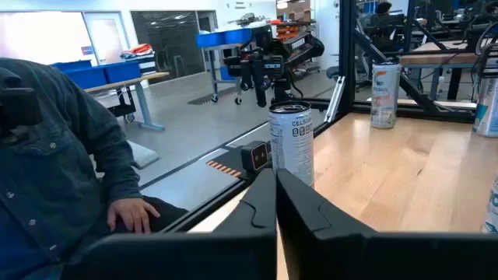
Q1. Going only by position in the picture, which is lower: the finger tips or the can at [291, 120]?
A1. the finger tips

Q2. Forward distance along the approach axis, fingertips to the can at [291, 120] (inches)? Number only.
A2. 8

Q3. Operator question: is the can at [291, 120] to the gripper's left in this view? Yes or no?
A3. no

